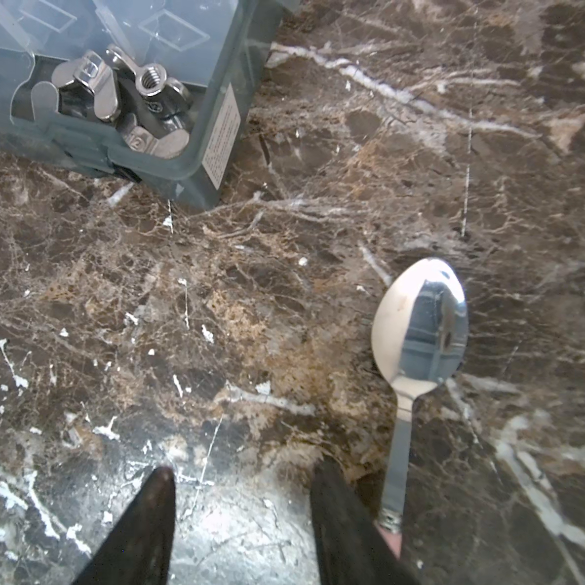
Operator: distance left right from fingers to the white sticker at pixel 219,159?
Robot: left 0.9 cm
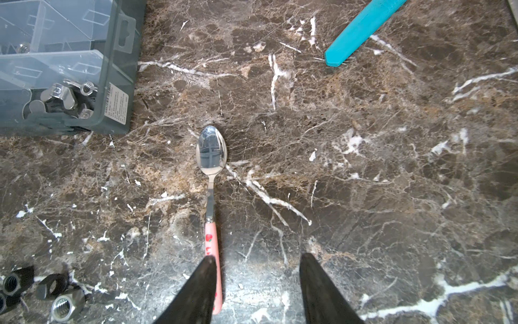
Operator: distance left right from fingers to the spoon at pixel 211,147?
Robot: left 4.8 cm
